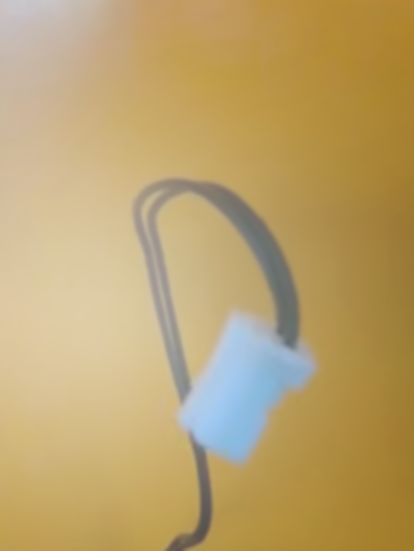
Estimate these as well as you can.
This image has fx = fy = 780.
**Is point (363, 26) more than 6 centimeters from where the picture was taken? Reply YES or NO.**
YES

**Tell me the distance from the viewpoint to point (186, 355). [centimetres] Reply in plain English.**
Somewhere near 9.6 centimeters.

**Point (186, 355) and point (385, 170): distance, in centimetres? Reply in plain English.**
~3.3 centimeters

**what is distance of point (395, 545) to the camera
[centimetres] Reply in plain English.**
Depth: 10.1 centimeters.

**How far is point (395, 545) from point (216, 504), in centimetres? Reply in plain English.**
About 2.4 centimeters.

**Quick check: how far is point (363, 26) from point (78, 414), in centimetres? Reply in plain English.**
I get 5.8 centimeters.

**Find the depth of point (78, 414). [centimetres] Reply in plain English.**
Its depth is about 9.8 centimeters.

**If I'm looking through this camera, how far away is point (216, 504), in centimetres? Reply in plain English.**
About 10.0 centimeters from the camera.

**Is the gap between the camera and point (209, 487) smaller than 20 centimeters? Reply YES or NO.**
YES

